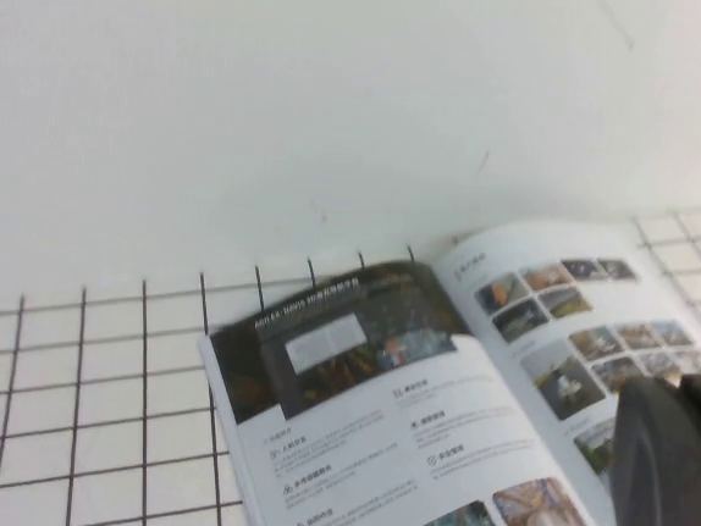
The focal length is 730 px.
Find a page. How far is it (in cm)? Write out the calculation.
Location: (368, 413)
Endpoints: (235, 467), (507, 388)
Apparent size = √((507 - 235)² + (467 - 388)²) = 283 px
Actual size ≈ 20.7 cm
Distance = focal length · actual size / apparent size = 730 · 20.7 / 283 = 53.4 cm
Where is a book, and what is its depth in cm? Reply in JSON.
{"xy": [441, 392], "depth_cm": 53.8}
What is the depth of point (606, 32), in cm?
60.2
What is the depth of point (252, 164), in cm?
59.4
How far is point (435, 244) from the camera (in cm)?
70.9
